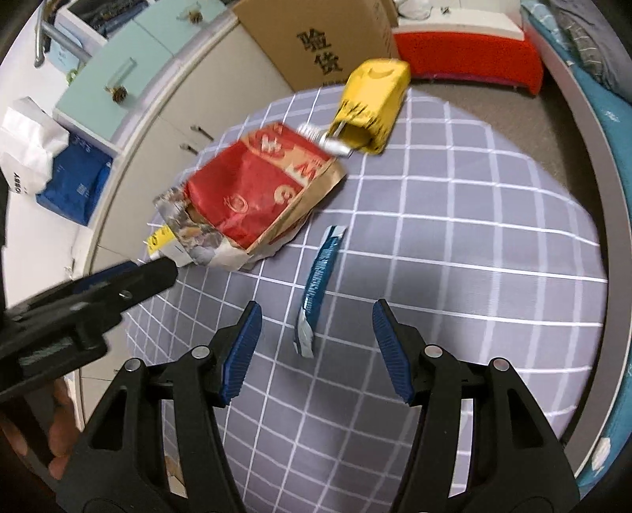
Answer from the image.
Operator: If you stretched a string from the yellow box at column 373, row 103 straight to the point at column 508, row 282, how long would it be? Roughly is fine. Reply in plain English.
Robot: Close to 7in.
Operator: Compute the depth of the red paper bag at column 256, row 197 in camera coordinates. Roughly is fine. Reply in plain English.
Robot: Estimated at 7in.
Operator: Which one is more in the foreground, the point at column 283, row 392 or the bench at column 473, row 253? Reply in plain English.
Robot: The bench at column 473, row 253, by the look of it.
